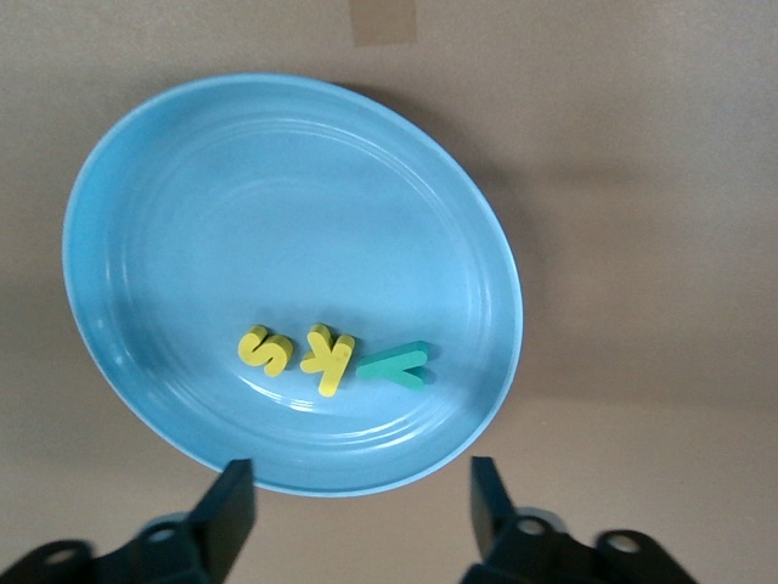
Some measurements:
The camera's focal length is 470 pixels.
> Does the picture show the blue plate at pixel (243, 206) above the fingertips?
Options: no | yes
yes
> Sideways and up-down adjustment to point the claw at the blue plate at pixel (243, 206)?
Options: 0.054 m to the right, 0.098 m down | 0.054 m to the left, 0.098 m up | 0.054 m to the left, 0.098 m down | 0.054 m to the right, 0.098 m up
0.054 m to the left, 0.098 m up
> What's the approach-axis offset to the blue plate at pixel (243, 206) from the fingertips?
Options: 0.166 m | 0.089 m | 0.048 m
0.048 m
